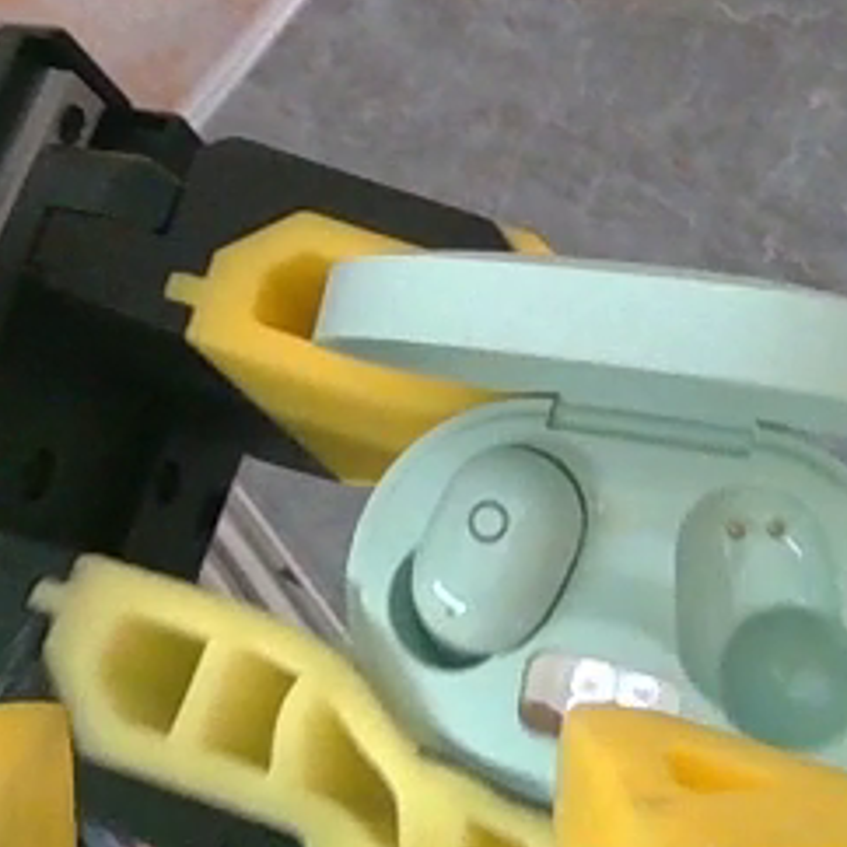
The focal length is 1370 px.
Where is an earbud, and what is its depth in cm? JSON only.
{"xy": [495, 551], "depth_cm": 14.0}
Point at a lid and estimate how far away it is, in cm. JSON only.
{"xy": [603, 334], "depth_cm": 11.3}
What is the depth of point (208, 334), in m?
0.155
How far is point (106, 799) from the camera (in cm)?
13.8
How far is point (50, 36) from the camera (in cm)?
18.1
